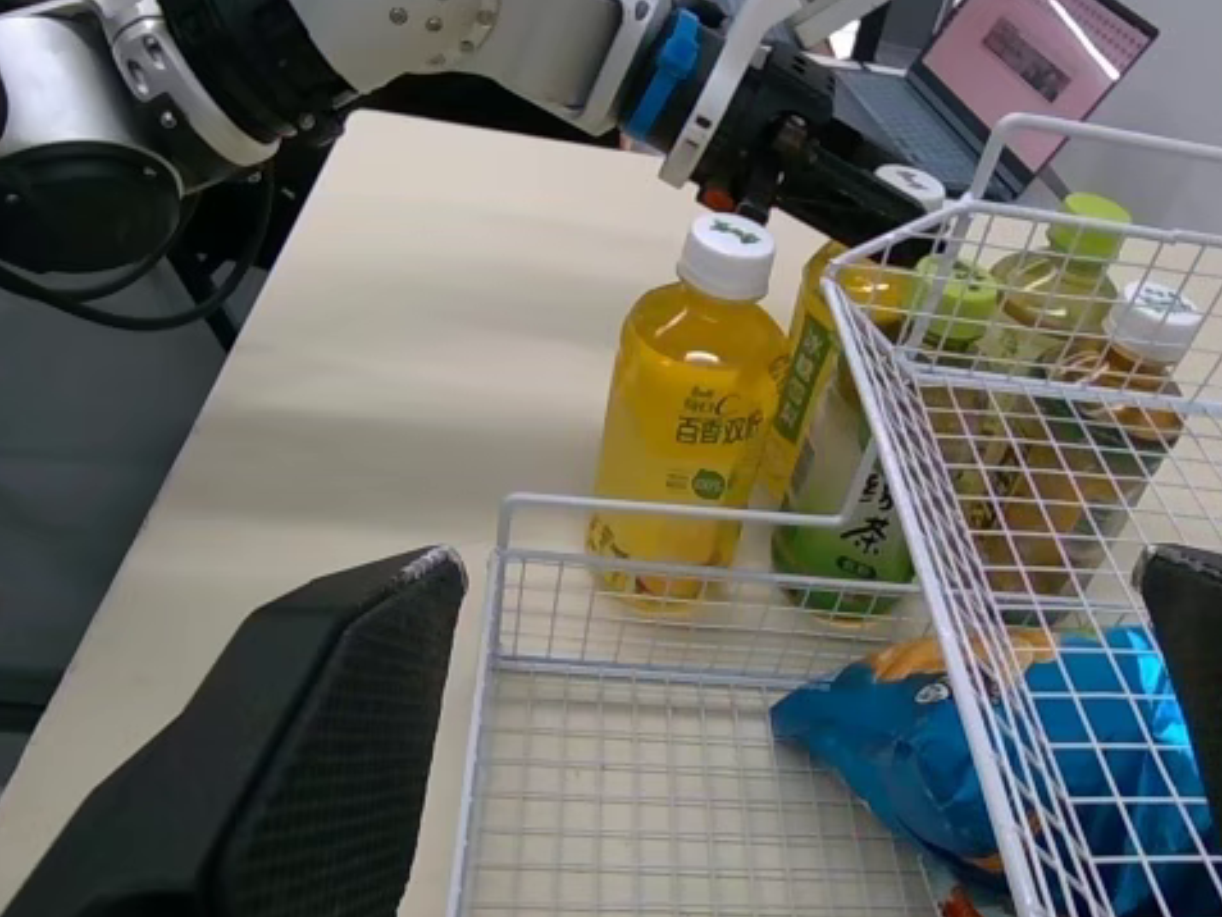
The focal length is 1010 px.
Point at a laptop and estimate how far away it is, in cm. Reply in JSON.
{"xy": [1038, 42], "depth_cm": 109.7}
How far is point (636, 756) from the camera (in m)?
0.34
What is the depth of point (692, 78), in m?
0.34
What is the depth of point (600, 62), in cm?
34.2
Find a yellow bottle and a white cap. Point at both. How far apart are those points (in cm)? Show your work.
Yellow bottle: at (703, 352), depth ≈ 32.4 cm
White cap: at (723, 259), depth ≈ 30.7 cm
Gap in the image plane ≈ 2.7 cm
Depth gap = 32.4 − 30.7 = 1.7 cm
Straight-line distance = √(gap in the image plane² + depth gap²) = √(2.7² + 1.7²) = 3.2 cm
